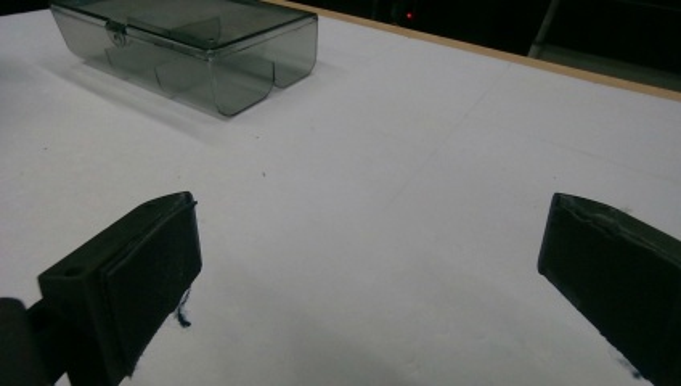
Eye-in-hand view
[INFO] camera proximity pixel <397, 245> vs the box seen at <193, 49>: pixel <397, 245>
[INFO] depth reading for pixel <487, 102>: 29.5 cm
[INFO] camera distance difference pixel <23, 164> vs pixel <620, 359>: 6.5 cm
